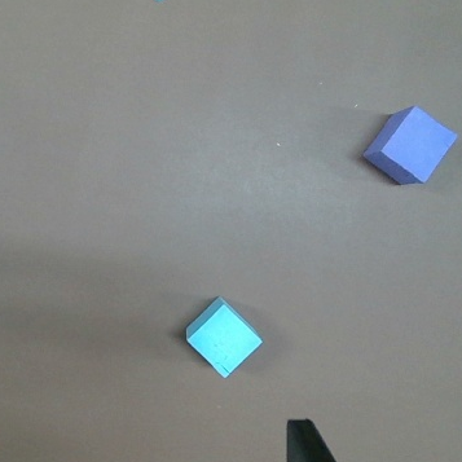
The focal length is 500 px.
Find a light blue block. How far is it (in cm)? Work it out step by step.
Pixel: (220, 334)
Opposite edges: (200, 314), (245, 359)
Apparent size = sqrt((245 - 200)**2 + (359 - 314)**2) = 64 px
Real size ~ 7.1 cm
Depth = focal length * real size / apparent size = 500 * 7.1 / 64 = 55.5 cm
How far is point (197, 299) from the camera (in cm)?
61.1
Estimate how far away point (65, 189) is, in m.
0.603
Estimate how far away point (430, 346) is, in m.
0.611
